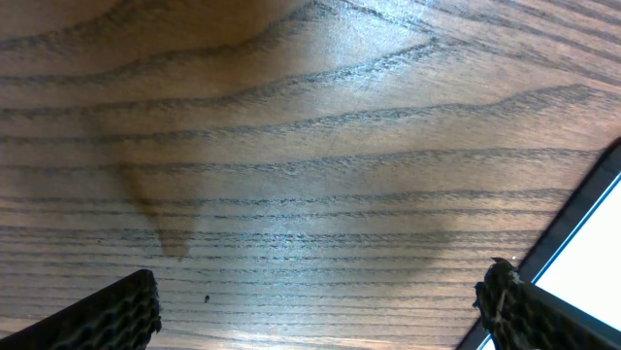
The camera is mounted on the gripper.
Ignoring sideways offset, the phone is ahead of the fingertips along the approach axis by 2.6 cm.
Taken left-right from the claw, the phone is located 10.4 cm right.
